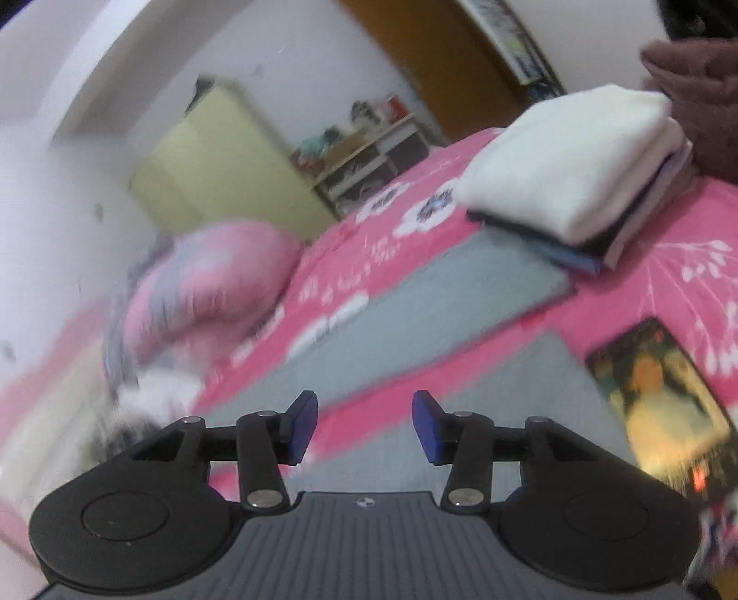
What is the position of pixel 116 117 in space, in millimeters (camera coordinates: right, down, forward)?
(-2171, -1728, 2010)

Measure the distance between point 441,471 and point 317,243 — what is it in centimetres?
104.5

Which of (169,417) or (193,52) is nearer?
(169,417)

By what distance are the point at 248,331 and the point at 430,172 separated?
0.702 meters

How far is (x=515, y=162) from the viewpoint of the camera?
311 mm

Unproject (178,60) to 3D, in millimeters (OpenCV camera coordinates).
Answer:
(-1480, -2014, 1834)

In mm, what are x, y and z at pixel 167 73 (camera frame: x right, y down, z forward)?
(-1589, -1937, 1883)

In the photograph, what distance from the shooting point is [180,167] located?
194.0 centimetres

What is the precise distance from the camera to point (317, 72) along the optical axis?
196.5 centimetres

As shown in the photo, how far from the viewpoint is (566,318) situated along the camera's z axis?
0.918 ft

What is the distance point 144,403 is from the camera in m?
0.776

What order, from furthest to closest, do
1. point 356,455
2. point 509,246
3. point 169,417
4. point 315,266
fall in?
point 315,266 → point 169,417 → point 509,246 → point 356,455

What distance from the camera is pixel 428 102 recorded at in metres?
1.861

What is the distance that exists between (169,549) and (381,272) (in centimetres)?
60.3

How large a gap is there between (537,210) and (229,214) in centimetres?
220.2

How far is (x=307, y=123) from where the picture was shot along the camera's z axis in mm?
2145

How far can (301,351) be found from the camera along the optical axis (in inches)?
23.50

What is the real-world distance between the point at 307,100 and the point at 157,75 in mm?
1343

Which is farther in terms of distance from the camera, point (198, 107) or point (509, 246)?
point (198, 107)

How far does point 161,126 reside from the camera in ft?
6.917

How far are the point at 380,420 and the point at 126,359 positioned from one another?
100.4cm

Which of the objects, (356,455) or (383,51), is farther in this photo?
(383,51)

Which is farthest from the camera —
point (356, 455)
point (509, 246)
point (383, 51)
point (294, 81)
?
point (294, 81)
